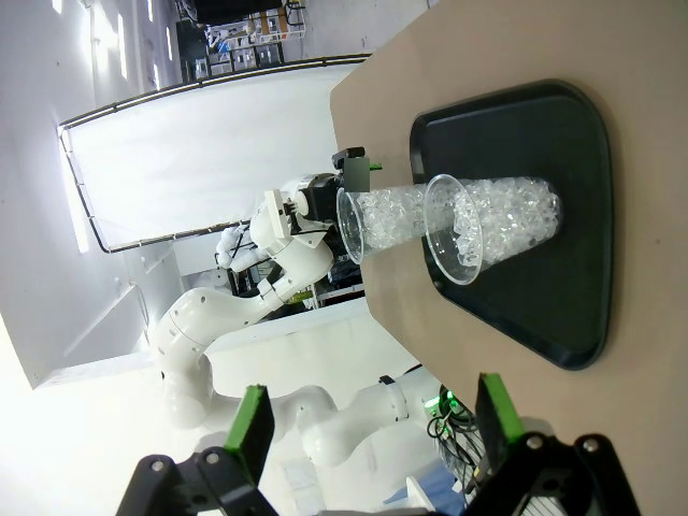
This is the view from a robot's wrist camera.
3D distance between the spot at pixel (61, 334) and the spot at pixel (238, 52): 5.09 m.
camera range to the spot at pixel (587, 367): 0.31 m.
the spot at pixel (61, 334) observed depth: 2.15 m.
3D distance between the spot at pixel (127, 90) and the spot at pixel (587, 367): 5.35 m.
estimated depth of the spot at pixel (402, 440): 2.16 m.
distance from the spot at pixel (72, 43) to the spot at pixel (112, 387): 3.13 m.
extra camera distance the spot at pixel (238, 52) compared to the spot at pixel (112, 387): 3.67 m.
